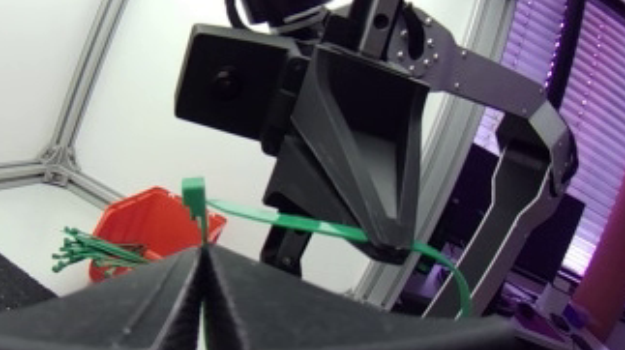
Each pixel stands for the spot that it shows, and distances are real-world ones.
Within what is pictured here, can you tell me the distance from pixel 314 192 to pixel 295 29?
0.455ft

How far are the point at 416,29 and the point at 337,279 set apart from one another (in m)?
0.661

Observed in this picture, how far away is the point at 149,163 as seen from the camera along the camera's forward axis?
0.859 meters

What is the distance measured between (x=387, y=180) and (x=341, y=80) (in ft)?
0.151

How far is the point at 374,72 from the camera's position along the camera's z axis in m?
0.165

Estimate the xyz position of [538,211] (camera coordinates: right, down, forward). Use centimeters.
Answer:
(22.2, 3.8, 38.5)

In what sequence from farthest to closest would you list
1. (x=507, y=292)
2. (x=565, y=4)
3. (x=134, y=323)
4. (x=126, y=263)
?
(x=565, y=4), (x=507, y=292), (x=126, y=263), (x=134, y=323)

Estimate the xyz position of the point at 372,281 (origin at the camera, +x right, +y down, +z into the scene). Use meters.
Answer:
(0.120, 0.202, 0.822)

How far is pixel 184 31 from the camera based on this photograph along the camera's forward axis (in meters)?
0.824

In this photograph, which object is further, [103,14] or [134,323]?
[103,14]

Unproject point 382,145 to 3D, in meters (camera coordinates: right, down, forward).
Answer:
(0.026, -0.010, 0.159)

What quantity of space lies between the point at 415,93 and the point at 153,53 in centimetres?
78.8

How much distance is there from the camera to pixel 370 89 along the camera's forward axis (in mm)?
165

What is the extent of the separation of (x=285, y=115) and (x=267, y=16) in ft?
0.301

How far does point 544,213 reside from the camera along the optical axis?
389mm

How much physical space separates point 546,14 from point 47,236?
9.606 feet

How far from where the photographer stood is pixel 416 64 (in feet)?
0.931

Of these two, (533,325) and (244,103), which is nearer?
(244,103)

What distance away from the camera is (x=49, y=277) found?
0.521 metres

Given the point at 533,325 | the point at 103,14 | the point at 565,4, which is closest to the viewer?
the point at 103,14

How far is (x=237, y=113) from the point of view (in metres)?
0.199

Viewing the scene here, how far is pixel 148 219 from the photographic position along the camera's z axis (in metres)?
0.730
